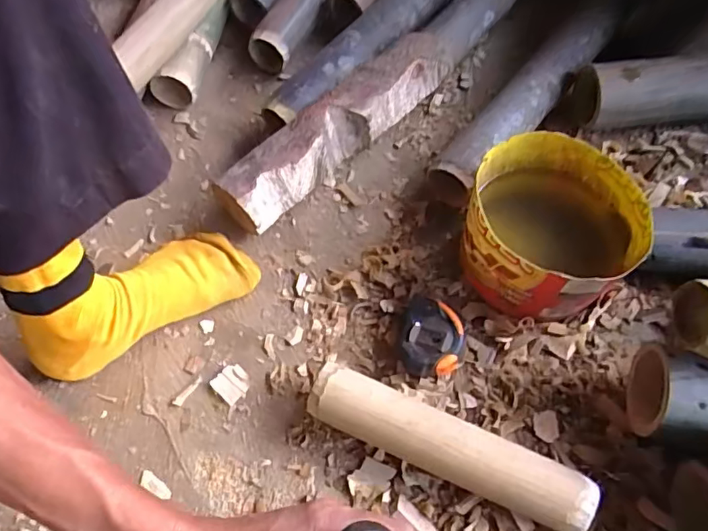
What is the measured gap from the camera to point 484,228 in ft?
1.52

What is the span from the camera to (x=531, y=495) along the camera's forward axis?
1.323ft

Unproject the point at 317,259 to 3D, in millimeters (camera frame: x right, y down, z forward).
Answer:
(-38, -6, 564)

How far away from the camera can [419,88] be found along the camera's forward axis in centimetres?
60.6

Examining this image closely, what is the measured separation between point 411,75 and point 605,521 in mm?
463

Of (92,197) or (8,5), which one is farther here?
(92,197)

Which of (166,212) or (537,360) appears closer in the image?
(537,360)

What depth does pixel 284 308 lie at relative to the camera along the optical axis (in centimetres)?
54.2

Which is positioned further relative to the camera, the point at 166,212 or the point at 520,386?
the point at 166,212

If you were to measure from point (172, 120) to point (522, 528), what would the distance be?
0.57 meters

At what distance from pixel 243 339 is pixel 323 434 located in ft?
0.40

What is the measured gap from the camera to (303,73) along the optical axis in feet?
1.97

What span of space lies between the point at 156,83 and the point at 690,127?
2.000ft

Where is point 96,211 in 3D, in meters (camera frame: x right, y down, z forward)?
(-0.193, -0.041, 0.404)

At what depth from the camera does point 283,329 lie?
1.738ft

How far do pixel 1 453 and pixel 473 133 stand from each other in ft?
1.54

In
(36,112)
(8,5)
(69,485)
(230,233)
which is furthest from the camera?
(230,233)

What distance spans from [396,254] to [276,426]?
204 millimetres

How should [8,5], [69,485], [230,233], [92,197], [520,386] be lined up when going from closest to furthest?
[69,485], [8,5], [92,197], [520,386], [230,233]

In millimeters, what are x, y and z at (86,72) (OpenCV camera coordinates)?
(-173, -125, 349)

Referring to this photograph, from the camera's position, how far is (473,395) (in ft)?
1.59

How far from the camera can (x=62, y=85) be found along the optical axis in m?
0.34

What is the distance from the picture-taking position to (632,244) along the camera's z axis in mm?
483
